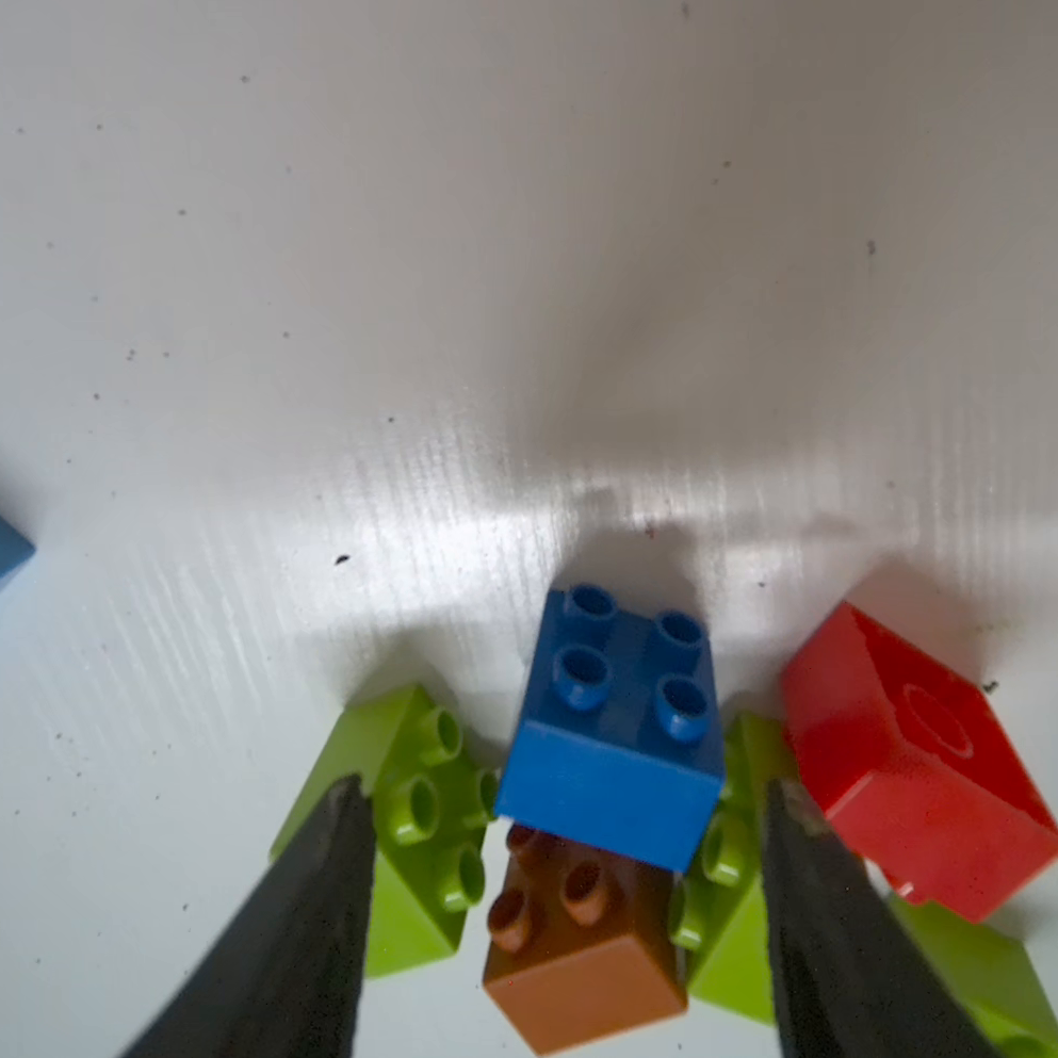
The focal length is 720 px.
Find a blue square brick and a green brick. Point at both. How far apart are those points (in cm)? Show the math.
Blue square brick: at (616, 764), depth ≈ 10.7 cm
Green brick: at (715, 906), depth ≈ 12.1 cm
Difference in the image plane ≈ 3.4 cm
Depth difference = 12.1 - 10.7 = 1.4 cm
Straight-line distance = sqrt(difference in the image plane^2 + depth difference^2) = sqrt(3.4^2 + 1.4^2) = 3.7 cm
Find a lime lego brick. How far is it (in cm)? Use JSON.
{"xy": [978, 959], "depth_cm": 14.3}
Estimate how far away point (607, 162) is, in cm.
11.0
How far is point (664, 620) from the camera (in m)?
0.126
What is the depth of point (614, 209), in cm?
11.2
